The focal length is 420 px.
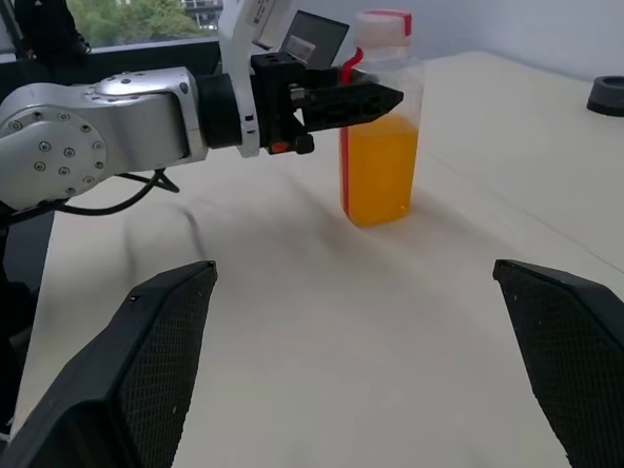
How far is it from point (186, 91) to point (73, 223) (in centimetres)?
22.5

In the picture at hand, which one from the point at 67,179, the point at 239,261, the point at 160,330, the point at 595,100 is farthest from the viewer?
the point at 595,100

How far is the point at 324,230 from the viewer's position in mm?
381

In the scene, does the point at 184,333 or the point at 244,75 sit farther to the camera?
the point at 244,75

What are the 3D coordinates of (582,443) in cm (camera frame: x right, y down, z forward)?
(4.7, 3.6, 7.1)

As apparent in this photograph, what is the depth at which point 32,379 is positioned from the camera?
0.262 m

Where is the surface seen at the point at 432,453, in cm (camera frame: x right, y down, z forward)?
(6.1, 11.2, 21.0)

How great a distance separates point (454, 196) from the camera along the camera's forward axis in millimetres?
419

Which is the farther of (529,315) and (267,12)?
(267,12)

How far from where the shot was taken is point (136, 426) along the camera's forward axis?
6.1cm

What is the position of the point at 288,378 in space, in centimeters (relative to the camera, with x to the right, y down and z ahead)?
(-1.4, 8.8, 25.1)

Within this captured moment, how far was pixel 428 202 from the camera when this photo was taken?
412mm

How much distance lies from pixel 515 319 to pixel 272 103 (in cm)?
22.3

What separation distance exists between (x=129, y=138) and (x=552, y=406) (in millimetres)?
255

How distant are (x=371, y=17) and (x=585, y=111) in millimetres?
479

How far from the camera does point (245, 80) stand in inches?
10.41

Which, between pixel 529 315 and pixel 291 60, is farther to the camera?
pixel 291 60

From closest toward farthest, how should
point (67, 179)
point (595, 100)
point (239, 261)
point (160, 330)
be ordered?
point (160, 330) < point (67, 179) < point (239, 261) < point (595, 100)

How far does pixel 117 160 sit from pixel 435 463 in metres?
0.251

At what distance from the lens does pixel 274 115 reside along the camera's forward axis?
0.281m

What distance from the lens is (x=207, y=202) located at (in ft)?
1.394

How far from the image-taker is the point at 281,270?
337 mm

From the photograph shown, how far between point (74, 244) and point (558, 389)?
39.8cm
